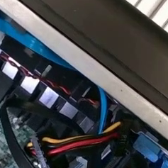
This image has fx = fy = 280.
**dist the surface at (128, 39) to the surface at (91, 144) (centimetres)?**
6.1 centimetres

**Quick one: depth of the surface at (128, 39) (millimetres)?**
156 millimetres

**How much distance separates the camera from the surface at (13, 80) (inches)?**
9.7 inches

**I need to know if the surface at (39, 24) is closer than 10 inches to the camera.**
Yes

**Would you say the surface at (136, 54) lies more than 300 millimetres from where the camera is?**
No

